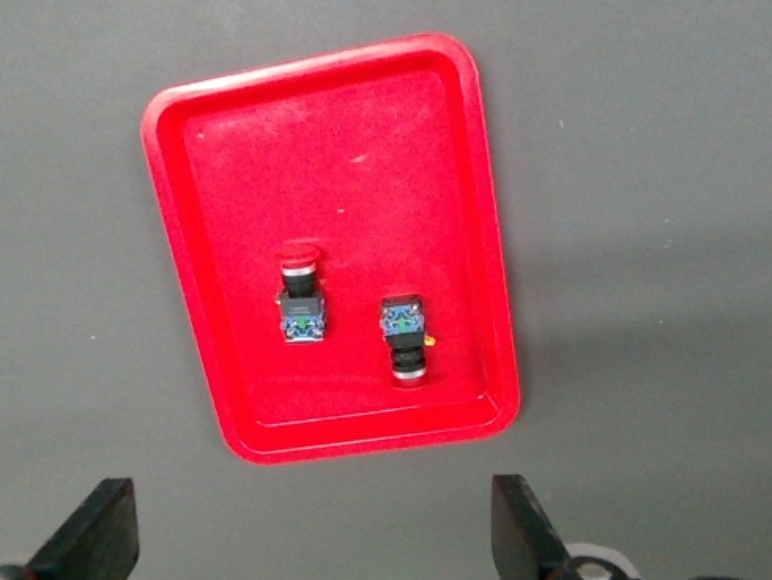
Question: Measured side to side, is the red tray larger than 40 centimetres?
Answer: no

